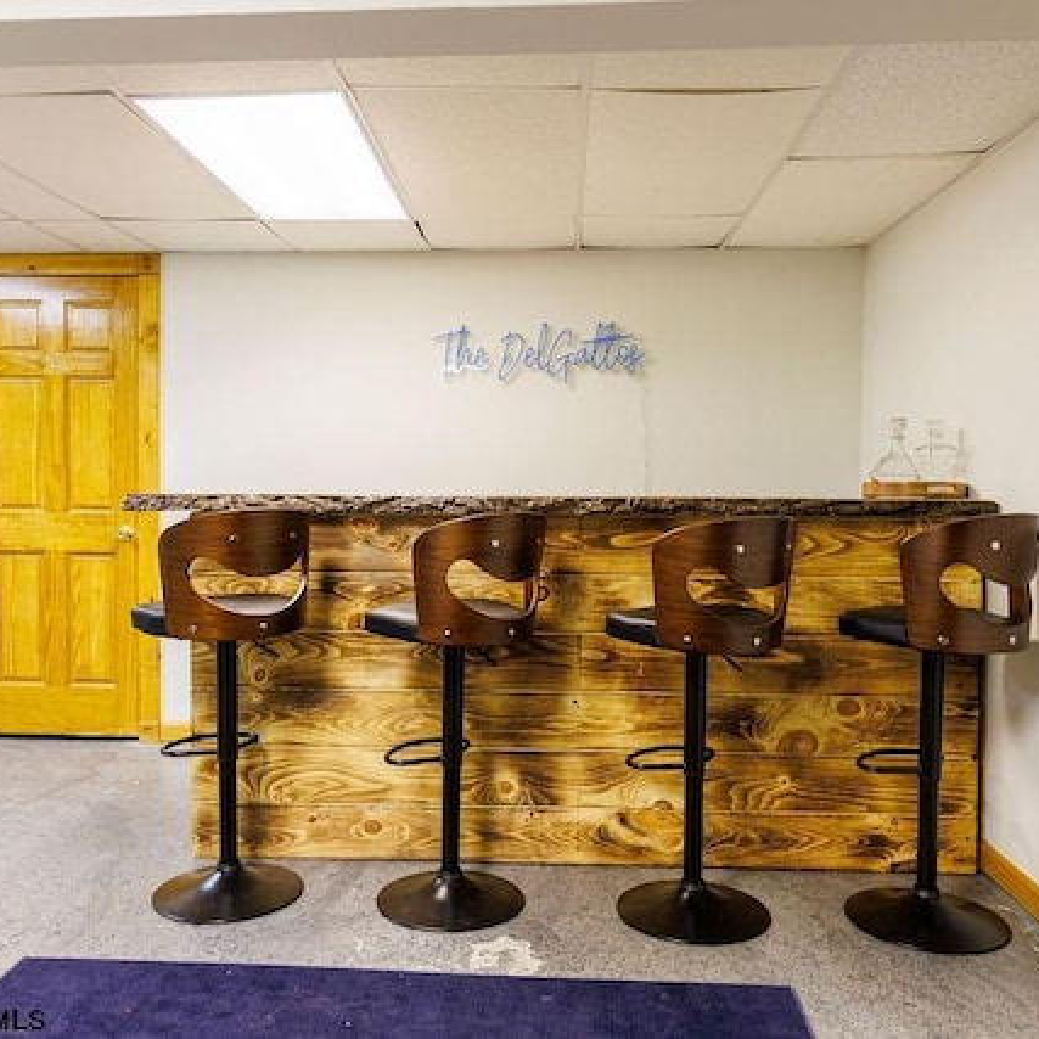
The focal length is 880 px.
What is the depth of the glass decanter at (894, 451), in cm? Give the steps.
Edges: (893, 416), (893, 482)
True size ≈ 27.5 cm
Size in pixels = 482 - 416 = 66 px
Depth = focal length · true size / size in pixels = 880 · 27.5 / 66 = 366.7 cm
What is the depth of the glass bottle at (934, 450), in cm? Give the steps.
Edges: (937, 418), (937, 482)
True size ≈ 24.5 cm
Size in pixels = 482 - 418 = 64 px
Depth = focal length · true size / size in pixels = 880 · 24.5 / 64 = 336.9 cm
